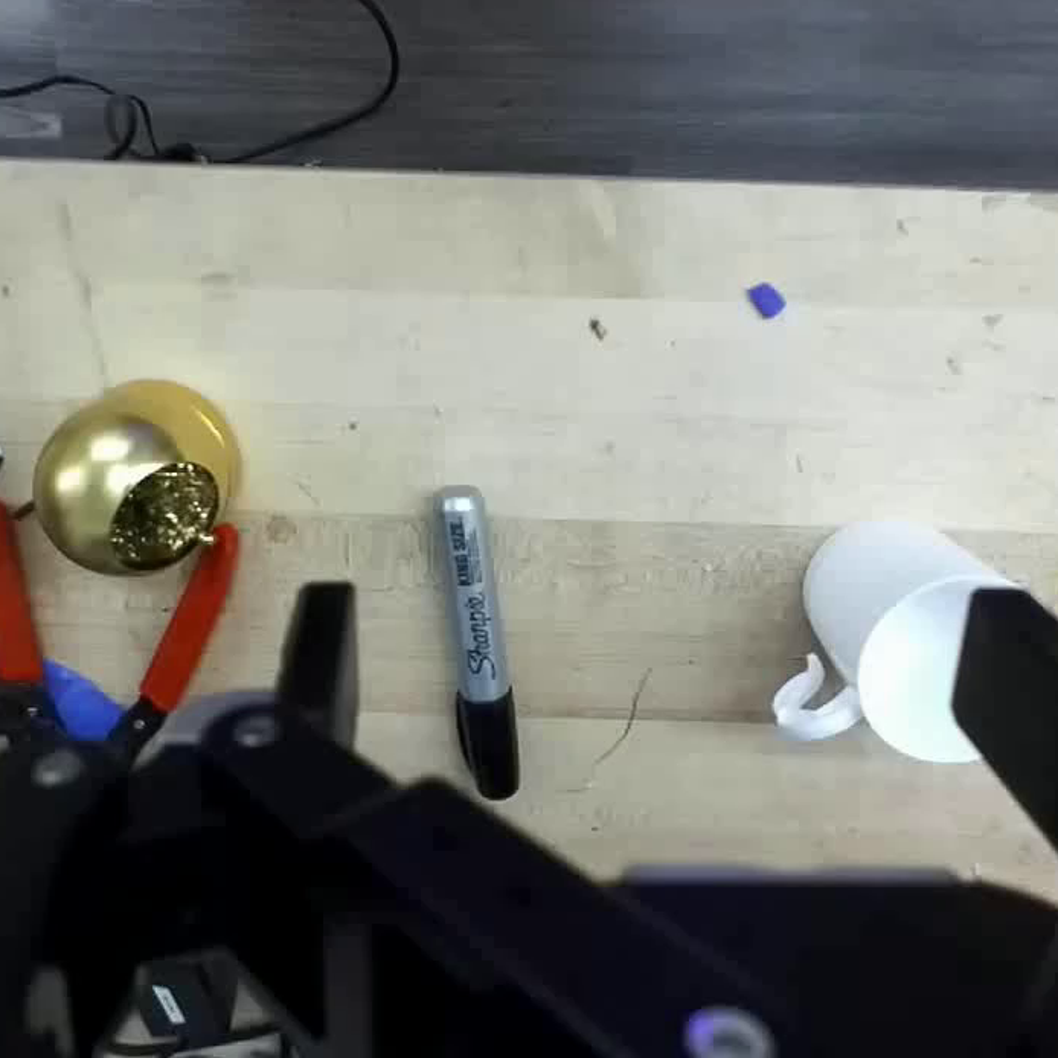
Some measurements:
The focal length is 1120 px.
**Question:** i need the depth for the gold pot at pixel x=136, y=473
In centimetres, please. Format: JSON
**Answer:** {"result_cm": 39.1}

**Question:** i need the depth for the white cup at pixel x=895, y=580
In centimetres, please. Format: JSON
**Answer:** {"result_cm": 40.0}

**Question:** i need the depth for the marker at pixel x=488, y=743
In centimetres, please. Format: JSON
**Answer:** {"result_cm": 47.5}

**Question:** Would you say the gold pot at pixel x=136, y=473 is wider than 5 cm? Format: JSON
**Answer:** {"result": true}

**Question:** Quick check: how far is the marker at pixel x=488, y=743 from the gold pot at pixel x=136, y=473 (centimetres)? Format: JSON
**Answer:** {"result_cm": 18.8}

